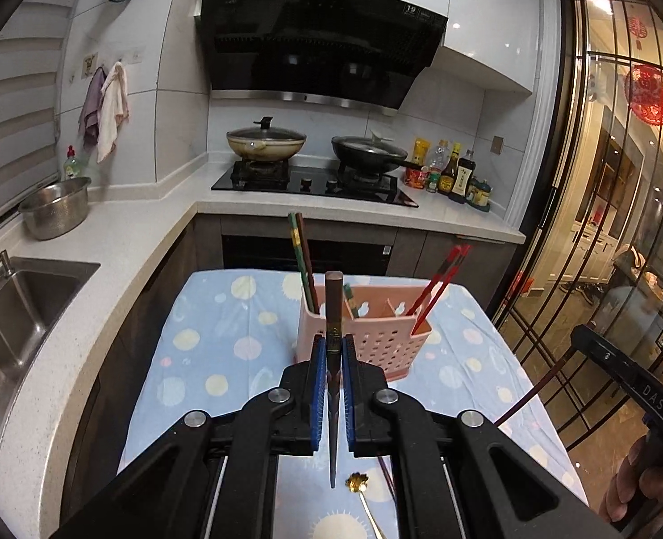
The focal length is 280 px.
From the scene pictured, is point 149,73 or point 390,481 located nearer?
point 390,481

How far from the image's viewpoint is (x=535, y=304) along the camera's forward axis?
6.433 feet

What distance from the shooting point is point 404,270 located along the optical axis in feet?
3.375

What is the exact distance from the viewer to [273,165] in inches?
40.89

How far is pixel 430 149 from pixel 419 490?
4.979 ft

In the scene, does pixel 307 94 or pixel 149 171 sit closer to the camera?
pixel 149 171

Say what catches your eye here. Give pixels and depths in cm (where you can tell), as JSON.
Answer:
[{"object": "steel sink", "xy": [25, 293]}, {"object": "dark brown chopstick", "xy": [334, 302]}, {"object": "pale blue cloth", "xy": [217, 338], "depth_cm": 41.6}, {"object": "steel bowl", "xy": [56, 208]}, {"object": "small gold spoon", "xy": [369, 512]}, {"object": "speckled white counter", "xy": [123, 240], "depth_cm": 51.3}]

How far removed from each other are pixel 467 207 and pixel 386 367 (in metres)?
1.084

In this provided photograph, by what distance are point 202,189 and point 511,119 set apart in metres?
1.427

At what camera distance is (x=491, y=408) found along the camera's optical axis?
0.365 meters

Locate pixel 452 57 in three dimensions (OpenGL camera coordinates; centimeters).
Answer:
(50.6, 88.7, -81.0)

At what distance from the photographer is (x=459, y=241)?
98.1 centimetres

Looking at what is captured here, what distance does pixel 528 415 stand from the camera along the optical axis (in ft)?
1.145

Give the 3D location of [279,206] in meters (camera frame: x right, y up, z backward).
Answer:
(-0.159, 0.192, -0.813)

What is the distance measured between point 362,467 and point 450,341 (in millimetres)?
313

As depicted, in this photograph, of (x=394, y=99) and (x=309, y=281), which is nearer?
(x=309, y=281)

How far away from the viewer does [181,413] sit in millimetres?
291

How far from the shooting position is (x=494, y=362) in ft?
1.505
